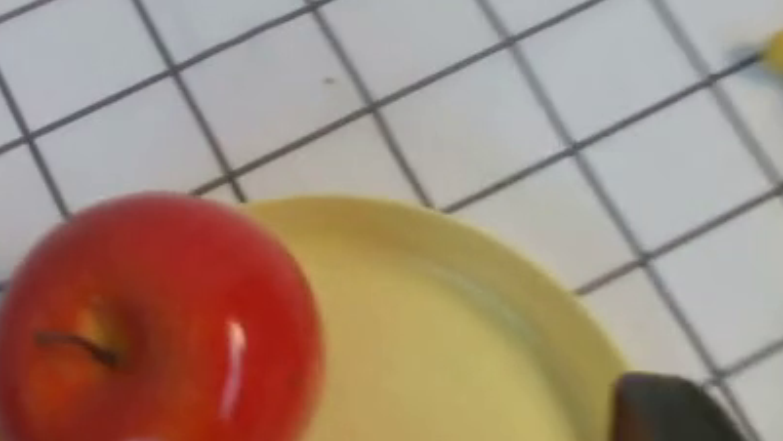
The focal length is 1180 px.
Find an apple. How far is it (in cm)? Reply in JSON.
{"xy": [157, 350], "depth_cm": 26.6}
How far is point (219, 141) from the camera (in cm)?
36.8
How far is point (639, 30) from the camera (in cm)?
38.0
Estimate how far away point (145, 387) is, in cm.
26.4
